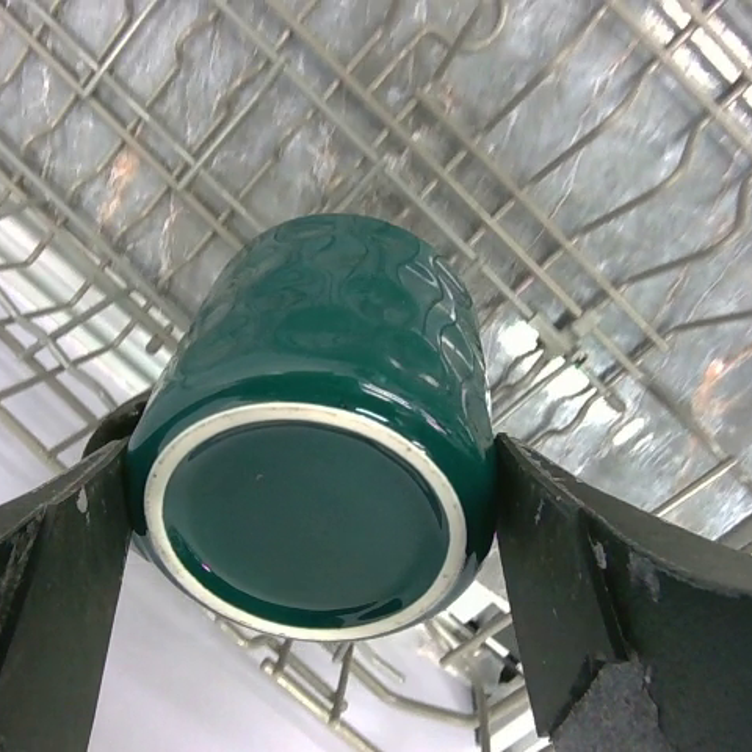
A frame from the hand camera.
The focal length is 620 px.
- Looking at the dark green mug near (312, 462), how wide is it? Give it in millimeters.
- 72 mm.
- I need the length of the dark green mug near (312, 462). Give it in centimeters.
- 10.7 cm.
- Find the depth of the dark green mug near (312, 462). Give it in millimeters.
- 117 mm.
